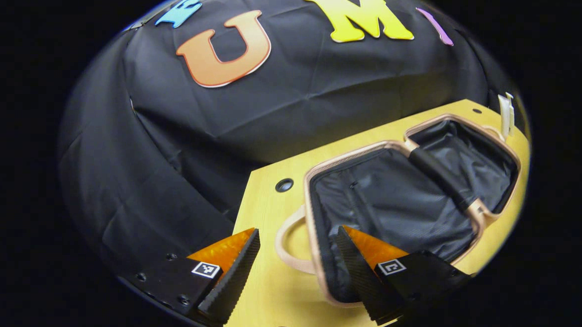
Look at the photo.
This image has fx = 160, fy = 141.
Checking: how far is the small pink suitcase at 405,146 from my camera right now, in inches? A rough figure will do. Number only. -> 10
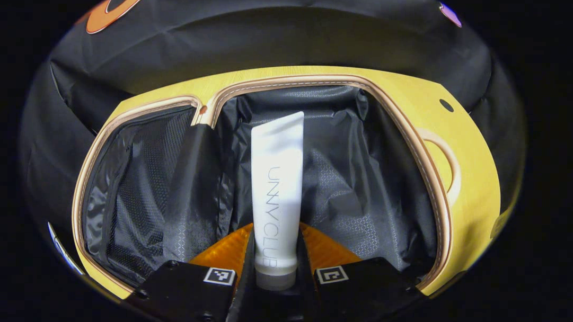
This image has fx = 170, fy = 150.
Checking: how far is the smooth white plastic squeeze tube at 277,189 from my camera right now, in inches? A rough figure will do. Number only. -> 4
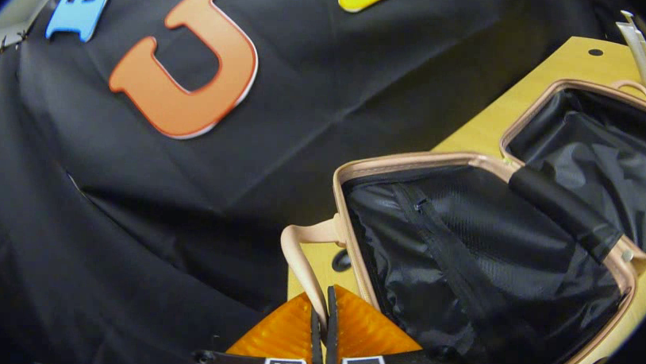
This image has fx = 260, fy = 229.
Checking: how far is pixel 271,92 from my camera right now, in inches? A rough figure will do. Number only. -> 17
